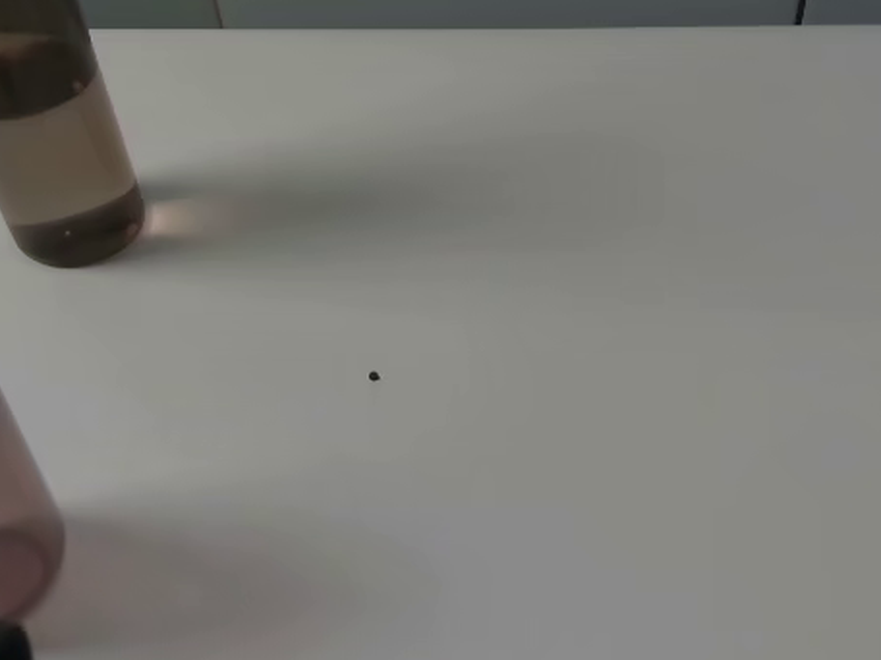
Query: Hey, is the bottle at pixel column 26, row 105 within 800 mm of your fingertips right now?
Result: yes
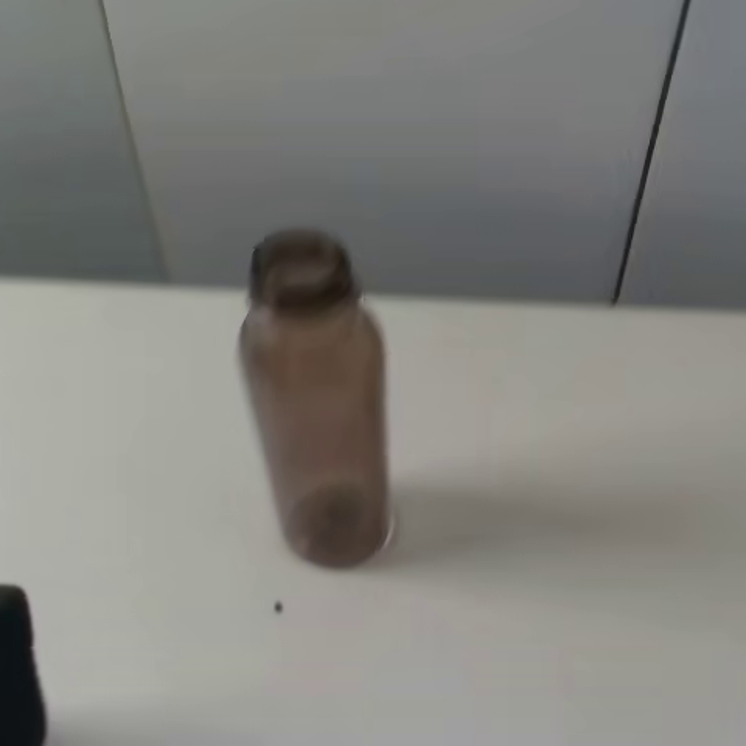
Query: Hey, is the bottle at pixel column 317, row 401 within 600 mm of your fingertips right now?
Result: yes
